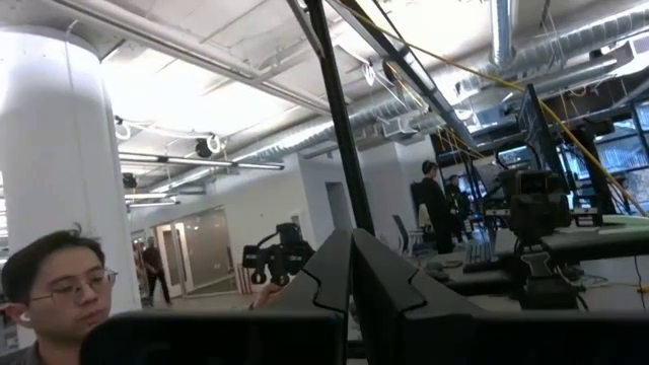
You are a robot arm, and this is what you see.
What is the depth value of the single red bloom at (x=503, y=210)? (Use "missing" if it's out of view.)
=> missing
How long would a straight line from the person at (x=57, y=294) to the spot at pixel (x=17, y=132) be? (Use "missing" if it's out of view.)
=> around 218 cm
Distance of the spot at pixel (x=625, y=152) from the lens?
=> around 467 cm
